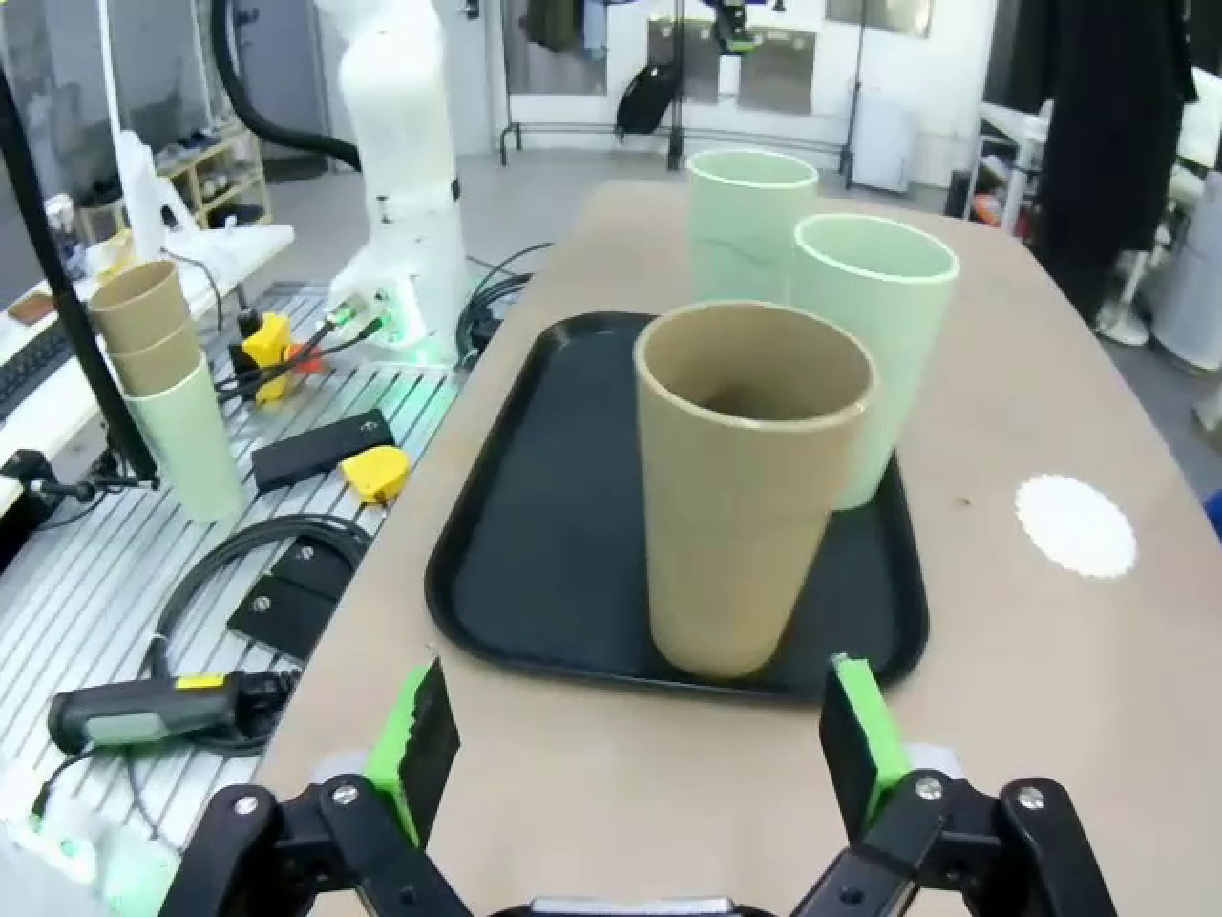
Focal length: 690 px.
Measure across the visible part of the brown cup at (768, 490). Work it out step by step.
Physical size ≈ 7.2 cm
Edge pixels: (644, 490), (839, 490)
Size in the image = 839 − 644 = 195 px
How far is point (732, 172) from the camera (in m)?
0.450
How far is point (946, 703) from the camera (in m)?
0.303
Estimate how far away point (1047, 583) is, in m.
0.358
